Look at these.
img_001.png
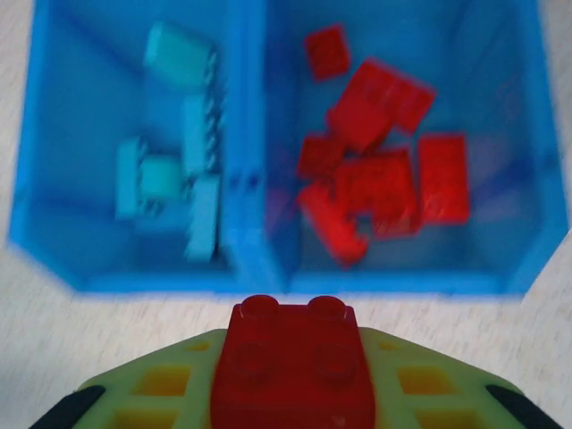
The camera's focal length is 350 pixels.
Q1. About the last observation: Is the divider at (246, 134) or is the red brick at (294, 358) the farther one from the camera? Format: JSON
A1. {"answer": "divider"}

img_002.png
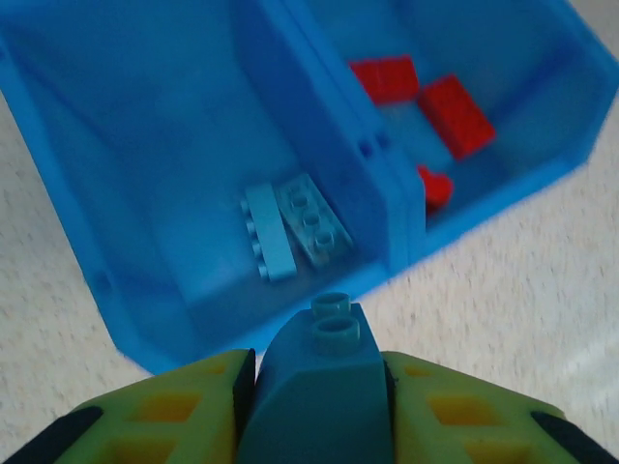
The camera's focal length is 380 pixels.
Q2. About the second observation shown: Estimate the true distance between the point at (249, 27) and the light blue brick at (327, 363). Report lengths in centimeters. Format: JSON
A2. {"answer_cm": 23.6}

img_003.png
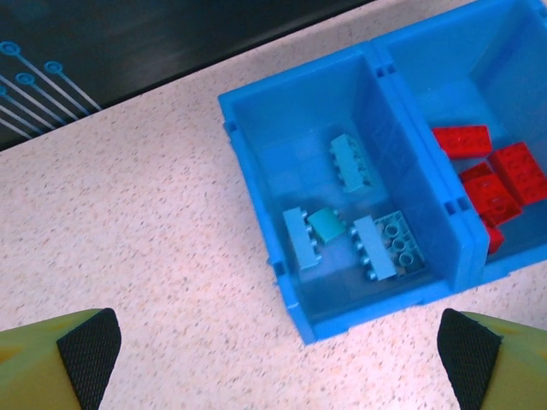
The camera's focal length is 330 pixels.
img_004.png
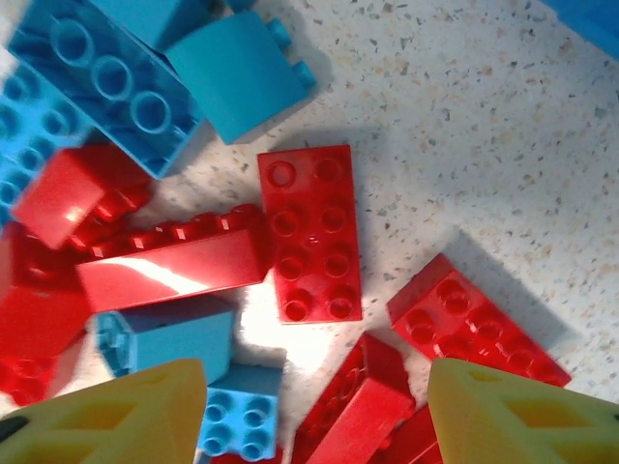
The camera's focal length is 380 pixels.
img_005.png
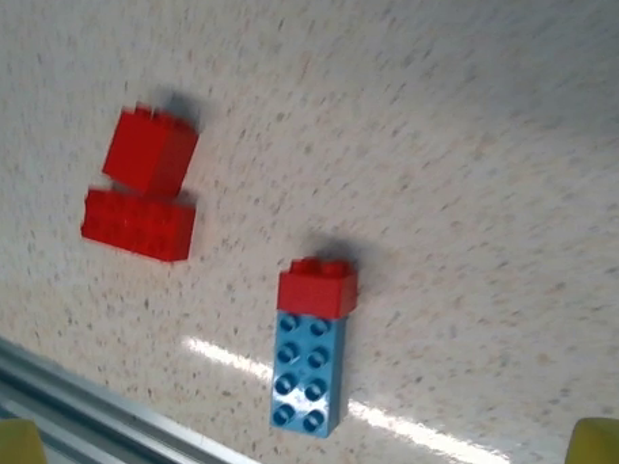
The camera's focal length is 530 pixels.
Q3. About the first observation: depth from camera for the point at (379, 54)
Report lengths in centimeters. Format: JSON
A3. {"answer_cm": 29.6}

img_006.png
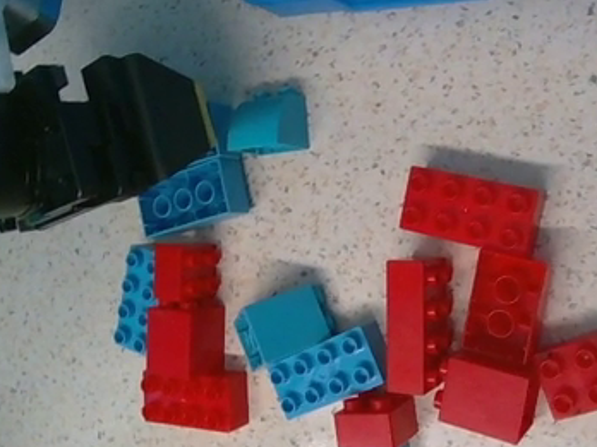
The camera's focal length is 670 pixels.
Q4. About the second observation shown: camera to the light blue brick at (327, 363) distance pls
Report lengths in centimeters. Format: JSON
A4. {"answer_cm": 7.1}

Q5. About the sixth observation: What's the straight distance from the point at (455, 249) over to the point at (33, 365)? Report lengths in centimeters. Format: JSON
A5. {"answer_cm": 32.5}

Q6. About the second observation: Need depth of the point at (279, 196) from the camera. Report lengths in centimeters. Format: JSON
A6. {"answer_cm": 27.4}

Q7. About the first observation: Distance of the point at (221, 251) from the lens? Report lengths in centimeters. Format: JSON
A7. {"answer_cm": 27.4}

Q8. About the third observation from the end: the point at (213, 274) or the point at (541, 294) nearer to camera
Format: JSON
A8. {"answer": "point at (213, 274)"}

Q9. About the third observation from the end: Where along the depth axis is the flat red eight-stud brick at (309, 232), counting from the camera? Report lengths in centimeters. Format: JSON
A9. {"answer_cm": 13.2}

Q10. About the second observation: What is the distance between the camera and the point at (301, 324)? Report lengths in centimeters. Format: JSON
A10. {"answer_cm": 9.2}

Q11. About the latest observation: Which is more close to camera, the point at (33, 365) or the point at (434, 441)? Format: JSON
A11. {"answer": "point at (434, 441)"}

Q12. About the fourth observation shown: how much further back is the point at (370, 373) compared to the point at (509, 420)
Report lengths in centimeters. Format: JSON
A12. {"answer_cm": 7.2}

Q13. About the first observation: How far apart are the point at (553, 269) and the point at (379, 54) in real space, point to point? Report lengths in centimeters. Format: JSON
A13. {"answer_cm": 21.5}

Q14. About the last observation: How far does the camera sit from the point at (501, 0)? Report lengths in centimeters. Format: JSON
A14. {"answer_cm": 31.6}

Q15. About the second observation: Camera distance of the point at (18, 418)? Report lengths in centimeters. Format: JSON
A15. {"answer_cm": 25.2}

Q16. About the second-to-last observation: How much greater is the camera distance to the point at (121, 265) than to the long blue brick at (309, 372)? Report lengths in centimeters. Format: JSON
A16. {"answer_cm": 6.2}

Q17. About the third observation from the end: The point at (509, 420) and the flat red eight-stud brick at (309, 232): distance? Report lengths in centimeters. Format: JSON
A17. {"answer_cm": 8.4}

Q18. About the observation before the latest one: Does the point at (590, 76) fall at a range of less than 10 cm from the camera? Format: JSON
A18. {"answer": false}

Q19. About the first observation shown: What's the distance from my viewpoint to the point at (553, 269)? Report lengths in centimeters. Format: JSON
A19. {"answer_cm": 25.0}

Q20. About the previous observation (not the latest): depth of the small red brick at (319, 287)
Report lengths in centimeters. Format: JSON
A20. {"answer_cm": 24.7}

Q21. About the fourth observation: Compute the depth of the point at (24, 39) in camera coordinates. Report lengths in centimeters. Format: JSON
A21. {"answer_cm": 12.5}

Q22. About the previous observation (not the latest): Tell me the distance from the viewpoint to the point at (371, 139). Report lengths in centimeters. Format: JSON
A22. {"answer_cm": 26.9}

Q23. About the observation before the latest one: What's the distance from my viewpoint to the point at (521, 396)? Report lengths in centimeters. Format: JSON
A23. {"answer_cm": 24.7}

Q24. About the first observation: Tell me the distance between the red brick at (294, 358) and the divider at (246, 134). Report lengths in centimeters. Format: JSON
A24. {"answer_cm": 14.5}

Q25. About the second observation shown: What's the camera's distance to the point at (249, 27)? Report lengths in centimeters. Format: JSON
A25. {"answer_cm": 24.2}

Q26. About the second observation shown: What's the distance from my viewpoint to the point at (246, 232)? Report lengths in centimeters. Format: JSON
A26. {"answer_cm": 28.7}

